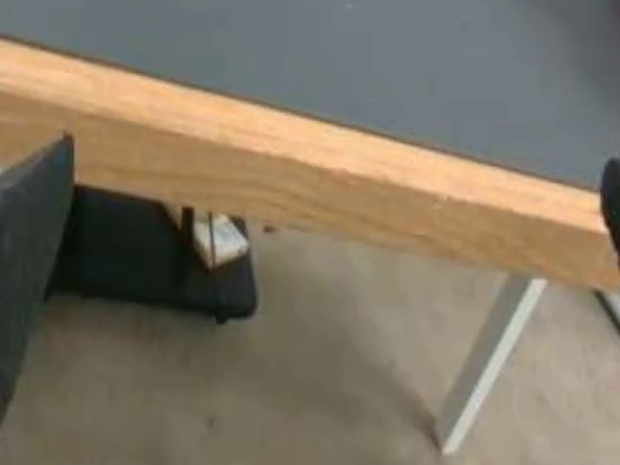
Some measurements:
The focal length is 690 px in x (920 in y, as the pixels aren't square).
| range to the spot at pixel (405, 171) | 27.7 centimeters |
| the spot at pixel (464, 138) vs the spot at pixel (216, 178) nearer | the spot at pixel (216, 178) |
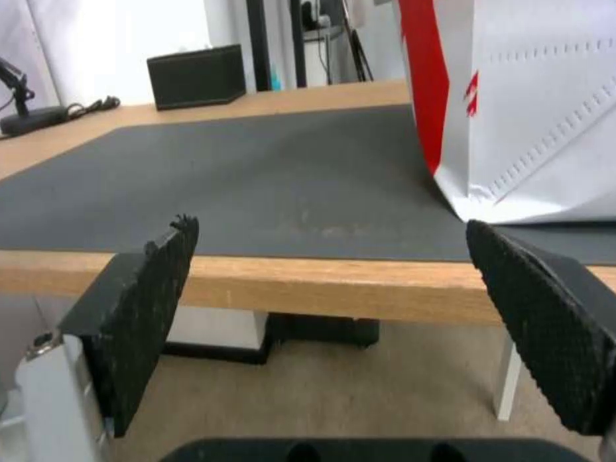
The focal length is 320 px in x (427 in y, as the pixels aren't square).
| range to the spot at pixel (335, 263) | 25.2 centimeters |
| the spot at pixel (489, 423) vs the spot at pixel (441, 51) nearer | the spot at pixel (441, 51) |
